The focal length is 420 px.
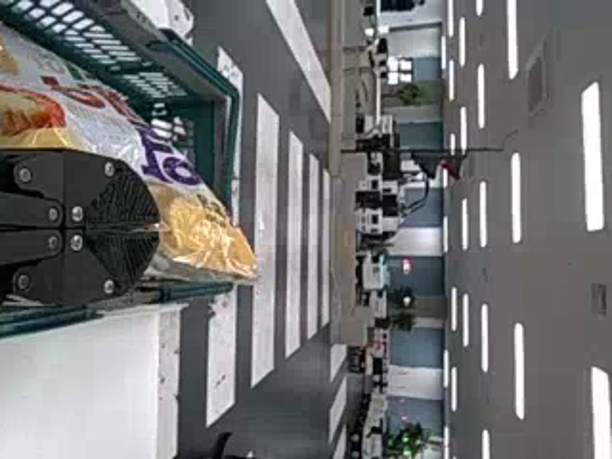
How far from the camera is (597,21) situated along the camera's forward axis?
3670mm

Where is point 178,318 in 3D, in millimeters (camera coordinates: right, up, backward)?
(-638, -446, -2053)

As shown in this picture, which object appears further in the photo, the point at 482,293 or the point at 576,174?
the point at 482,293

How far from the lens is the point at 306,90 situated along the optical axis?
15.986 feet

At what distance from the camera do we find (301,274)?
4.61 m

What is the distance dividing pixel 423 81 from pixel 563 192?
34.666 ft

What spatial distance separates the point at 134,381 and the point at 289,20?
4.24 meters

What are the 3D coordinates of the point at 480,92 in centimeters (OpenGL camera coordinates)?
(341.1, 267.9, -820.1)

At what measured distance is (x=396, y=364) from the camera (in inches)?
559.76

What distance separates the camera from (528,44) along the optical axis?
546.9cm

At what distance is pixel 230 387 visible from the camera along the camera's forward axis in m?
2.68

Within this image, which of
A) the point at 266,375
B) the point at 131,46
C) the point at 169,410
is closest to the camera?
the point at 131,46

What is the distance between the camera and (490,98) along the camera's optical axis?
7543mm

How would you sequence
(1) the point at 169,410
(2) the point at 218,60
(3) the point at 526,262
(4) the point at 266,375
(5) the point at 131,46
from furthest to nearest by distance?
1. (3) the point at 526,262
2. (4) the point at 266,375
3. (2) the point at 218,60
4. (1) the point at 169,410
5. (5) the point at 131,46

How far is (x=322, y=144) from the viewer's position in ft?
18.98

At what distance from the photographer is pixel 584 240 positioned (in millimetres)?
3876

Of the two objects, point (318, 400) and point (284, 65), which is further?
point (318, 400)

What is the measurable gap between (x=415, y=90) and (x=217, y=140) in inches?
578.17

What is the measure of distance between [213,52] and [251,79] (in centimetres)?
66.4

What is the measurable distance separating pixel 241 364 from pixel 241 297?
469 millimetres

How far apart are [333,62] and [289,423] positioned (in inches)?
203.85

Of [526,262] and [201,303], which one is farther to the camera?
[526,262]

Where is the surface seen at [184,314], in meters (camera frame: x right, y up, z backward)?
(-0.626, -0.438, -2.110)
